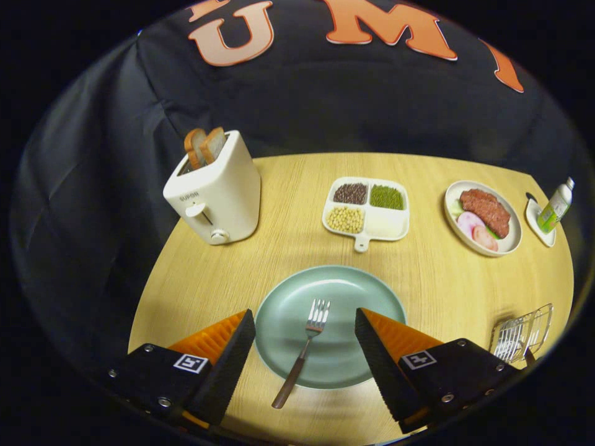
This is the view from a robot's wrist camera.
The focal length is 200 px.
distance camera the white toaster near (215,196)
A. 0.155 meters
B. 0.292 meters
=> B.
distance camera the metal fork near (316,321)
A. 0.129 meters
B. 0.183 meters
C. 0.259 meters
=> C.
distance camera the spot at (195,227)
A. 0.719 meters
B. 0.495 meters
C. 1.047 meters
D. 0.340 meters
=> D.
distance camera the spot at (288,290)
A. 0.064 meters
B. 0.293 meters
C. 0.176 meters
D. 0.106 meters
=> B.
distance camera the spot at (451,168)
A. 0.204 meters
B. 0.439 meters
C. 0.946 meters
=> B.
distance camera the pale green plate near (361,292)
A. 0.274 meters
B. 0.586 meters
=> A.
